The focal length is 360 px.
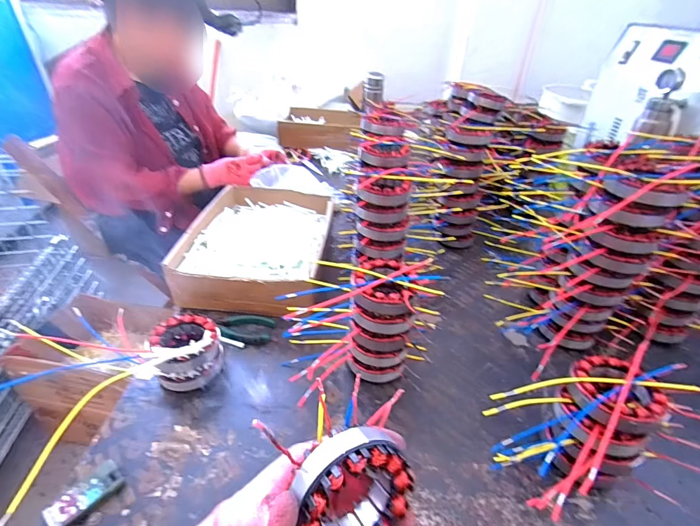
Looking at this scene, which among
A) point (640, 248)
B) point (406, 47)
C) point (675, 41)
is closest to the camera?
point (640, 248)

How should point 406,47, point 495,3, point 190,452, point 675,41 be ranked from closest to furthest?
point 190,452, point 675,41, point 495,3, point 406,47

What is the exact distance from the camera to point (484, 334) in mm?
610

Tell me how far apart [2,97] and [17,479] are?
149.0cm

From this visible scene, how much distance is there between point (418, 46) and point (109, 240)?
150.0 centimetres

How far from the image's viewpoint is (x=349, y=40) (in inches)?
68.05

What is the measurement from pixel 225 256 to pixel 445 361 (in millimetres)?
403

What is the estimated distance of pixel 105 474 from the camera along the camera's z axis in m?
0.391

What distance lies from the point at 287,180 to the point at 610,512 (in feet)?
2.534

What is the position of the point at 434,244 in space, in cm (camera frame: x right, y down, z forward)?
(19.0, -4.1, 80.8)

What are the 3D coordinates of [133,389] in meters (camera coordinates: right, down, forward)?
(-0.287, 0.168, 0.479)

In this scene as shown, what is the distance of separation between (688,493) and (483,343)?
281mm

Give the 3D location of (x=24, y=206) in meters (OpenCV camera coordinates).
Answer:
(-1.000, -0.174, 1.106)

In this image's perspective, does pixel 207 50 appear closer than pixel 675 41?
No

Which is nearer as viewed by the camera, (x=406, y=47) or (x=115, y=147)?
(x=115, y=147)

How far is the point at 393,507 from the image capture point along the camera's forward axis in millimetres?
252

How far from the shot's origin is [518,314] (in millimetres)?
618

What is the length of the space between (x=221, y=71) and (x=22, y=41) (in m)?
0.842

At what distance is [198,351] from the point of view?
1.500 ft

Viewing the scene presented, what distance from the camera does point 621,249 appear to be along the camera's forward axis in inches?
18.99

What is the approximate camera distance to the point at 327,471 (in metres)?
0.218

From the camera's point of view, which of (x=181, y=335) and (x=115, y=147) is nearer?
(x=181, y=335)

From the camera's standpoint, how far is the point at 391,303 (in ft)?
1.381
